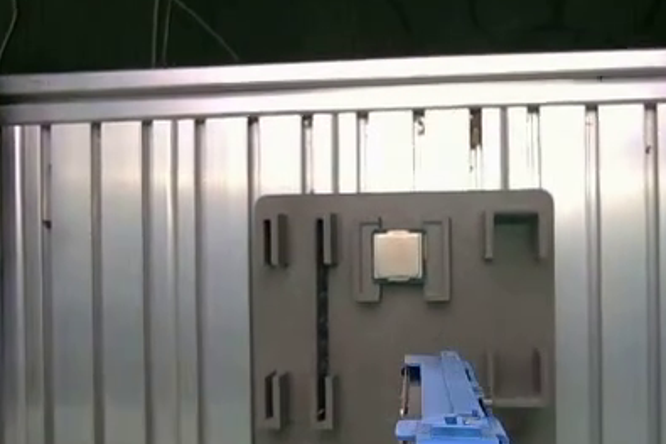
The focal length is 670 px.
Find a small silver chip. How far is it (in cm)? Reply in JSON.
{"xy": [398, 250], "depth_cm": 45.0}
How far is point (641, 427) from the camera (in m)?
0.46
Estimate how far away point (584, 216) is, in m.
0.46
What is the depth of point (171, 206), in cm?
48.6
